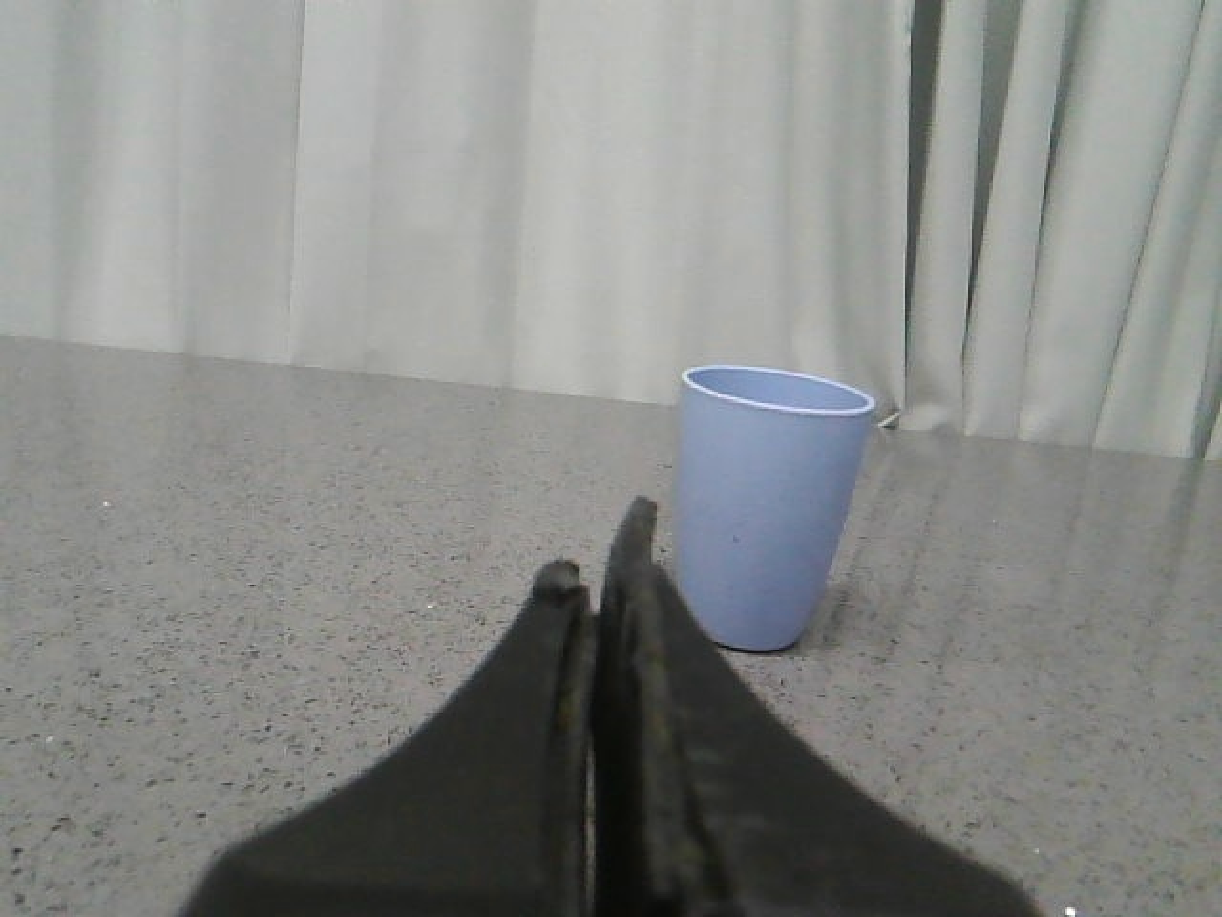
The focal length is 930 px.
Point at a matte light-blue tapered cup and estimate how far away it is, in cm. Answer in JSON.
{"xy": [770, 438], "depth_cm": 34.9}
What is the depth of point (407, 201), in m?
0.751
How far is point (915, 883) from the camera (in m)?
0.060
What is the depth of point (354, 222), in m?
0.753
